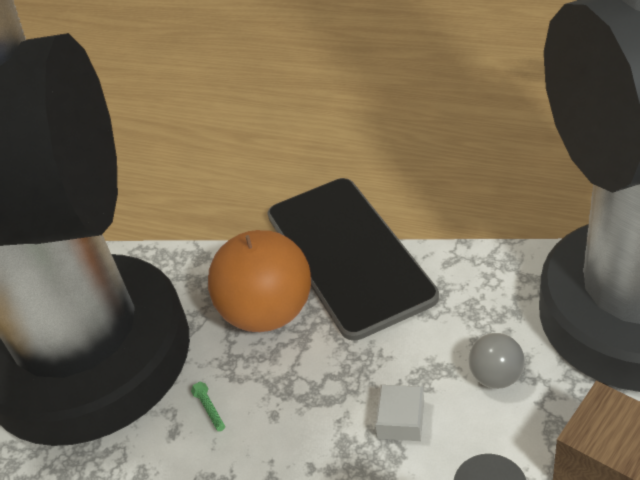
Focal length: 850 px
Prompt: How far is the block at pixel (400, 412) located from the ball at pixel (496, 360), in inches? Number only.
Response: 2.6

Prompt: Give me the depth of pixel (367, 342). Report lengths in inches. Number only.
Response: 22.4

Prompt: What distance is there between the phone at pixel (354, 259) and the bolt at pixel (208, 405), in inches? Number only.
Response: 5.9

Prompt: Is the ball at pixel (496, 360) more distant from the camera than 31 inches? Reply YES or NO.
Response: NO

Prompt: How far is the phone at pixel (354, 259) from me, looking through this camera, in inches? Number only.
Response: 24.2

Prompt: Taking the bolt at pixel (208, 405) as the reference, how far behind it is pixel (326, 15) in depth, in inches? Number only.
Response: 13.6

